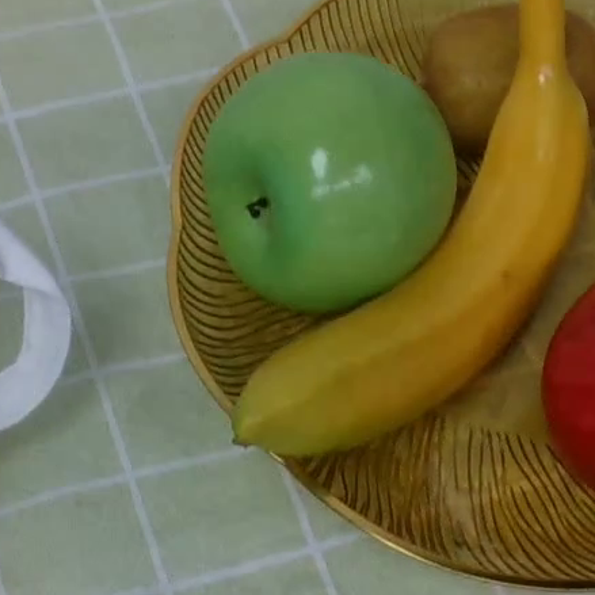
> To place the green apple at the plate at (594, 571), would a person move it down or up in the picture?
down
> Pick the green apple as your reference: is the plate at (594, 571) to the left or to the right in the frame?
right
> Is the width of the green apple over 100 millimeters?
nope
